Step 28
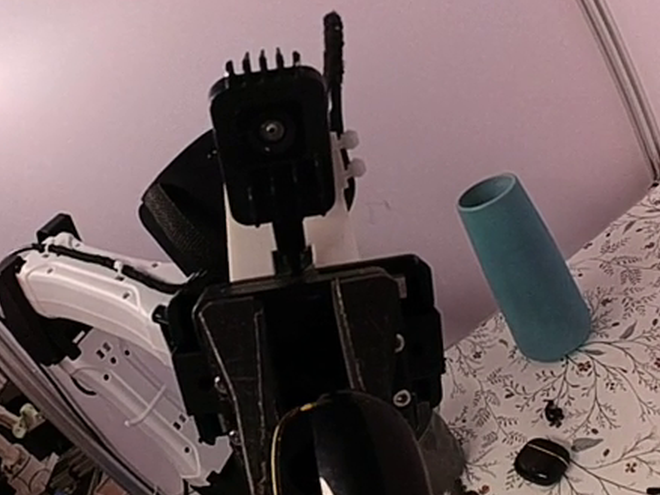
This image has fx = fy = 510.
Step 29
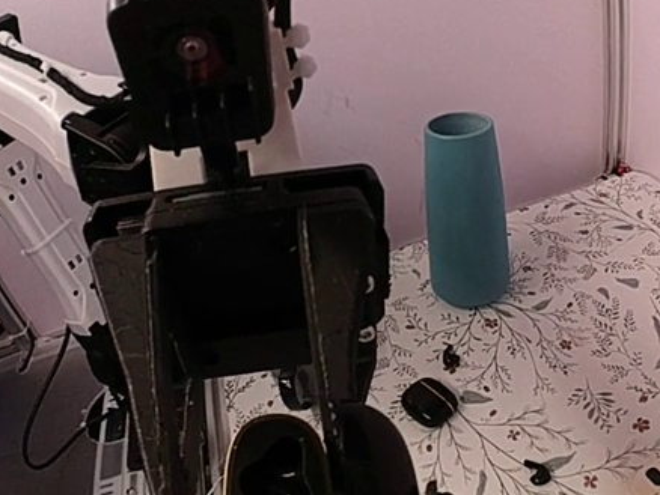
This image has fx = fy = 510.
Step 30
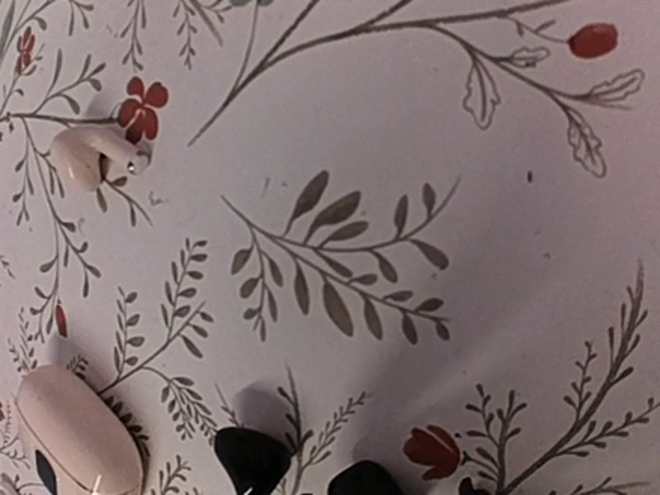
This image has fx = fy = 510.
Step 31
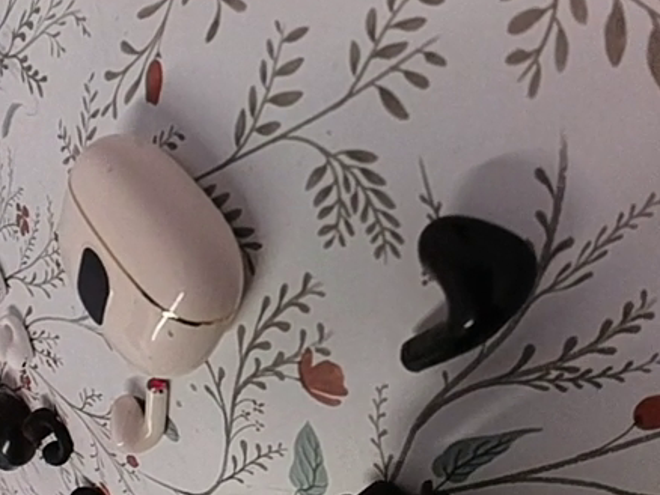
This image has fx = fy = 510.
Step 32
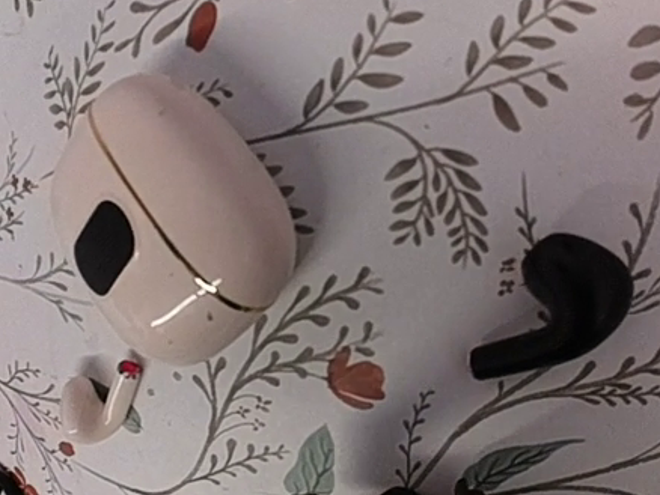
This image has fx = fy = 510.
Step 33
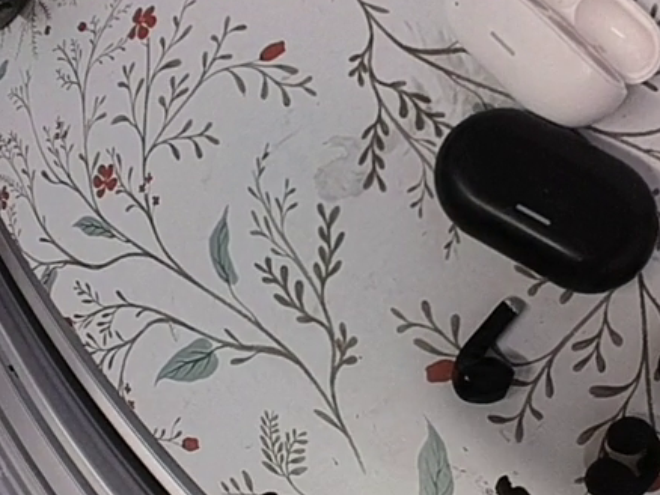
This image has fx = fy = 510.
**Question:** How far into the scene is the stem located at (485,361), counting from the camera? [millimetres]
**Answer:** 140 mm.

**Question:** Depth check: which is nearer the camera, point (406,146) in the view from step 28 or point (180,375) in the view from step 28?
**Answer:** Point (180,375) in the view from step 28.

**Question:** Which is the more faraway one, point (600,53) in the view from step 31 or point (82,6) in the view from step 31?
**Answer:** Point (82,6) in the view from step 31.

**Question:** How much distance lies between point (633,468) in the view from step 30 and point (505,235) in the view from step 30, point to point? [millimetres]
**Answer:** 49 mm.

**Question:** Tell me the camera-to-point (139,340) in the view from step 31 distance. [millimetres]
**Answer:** 101 mm.

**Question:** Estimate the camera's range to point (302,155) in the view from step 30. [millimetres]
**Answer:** 99 mm.

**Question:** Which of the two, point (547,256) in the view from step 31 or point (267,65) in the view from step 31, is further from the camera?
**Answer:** Point (267,65) in the view from step 31.

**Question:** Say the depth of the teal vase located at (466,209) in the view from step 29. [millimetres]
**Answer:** 513 mm.

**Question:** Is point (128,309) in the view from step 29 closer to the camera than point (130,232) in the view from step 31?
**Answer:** No.

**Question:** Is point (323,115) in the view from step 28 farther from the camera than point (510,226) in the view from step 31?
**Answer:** Yes.

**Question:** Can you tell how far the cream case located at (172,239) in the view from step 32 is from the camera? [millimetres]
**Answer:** 81 mm.

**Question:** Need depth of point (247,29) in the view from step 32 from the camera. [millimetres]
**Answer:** 96 mm.

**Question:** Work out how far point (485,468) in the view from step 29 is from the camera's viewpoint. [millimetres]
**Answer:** 413 mm.

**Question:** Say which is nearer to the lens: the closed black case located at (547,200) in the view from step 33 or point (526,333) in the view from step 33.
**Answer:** The closed black case located at (547,200) in the view from step 33.

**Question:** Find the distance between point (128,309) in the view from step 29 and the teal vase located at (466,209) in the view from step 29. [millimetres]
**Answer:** 431 mm.

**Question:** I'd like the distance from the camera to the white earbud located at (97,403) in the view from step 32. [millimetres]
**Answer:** 123 mm.

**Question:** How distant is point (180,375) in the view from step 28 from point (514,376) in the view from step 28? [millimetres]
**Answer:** 486 mm.

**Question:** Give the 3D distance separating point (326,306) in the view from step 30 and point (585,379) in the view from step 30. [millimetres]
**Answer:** 51 mm.

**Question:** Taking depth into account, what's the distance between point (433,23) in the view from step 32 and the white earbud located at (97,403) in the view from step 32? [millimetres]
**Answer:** 120 mm.

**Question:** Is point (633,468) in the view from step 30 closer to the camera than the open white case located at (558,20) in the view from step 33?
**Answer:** Yes.

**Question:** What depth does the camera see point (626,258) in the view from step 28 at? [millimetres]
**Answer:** 608 mm.

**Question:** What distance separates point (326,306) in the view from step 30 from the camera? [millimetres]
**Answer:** 101 mm.

